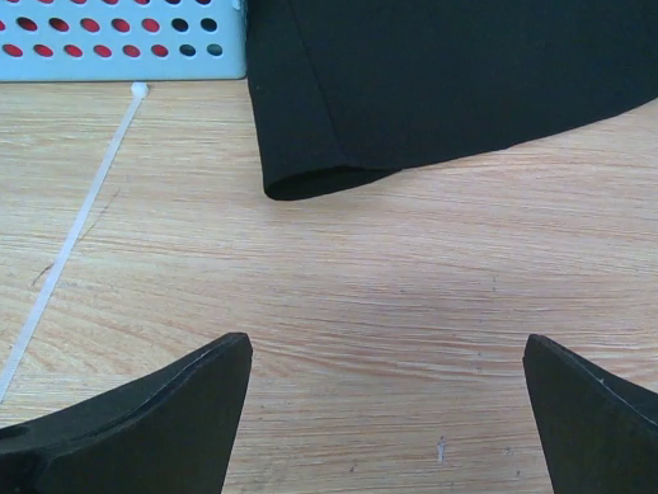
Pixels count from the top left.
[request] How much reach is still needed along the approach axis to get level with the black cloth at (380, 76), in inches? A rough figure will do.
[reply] 7 inches
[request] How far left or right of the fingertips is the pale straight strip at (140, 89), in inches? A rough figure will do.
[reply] 5 inches left
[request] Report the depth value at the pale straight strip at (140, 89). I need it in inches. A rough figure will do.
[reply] 11 inches
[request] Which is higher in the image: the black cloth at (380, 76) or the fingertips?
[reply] the black cloth at (380, 76)
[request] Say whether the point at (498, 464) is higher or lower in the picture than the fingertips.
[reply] lower
